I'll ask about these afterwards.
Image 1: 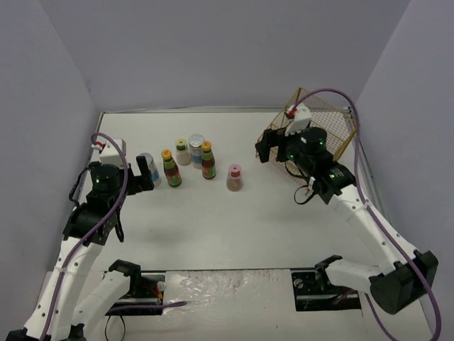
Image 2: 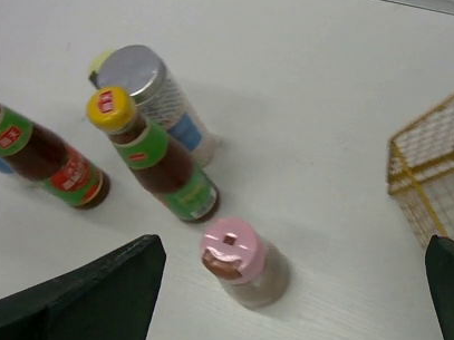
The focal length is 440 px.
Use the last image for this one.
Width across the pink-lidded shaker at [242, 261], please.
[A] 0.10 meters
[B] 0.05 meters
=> B
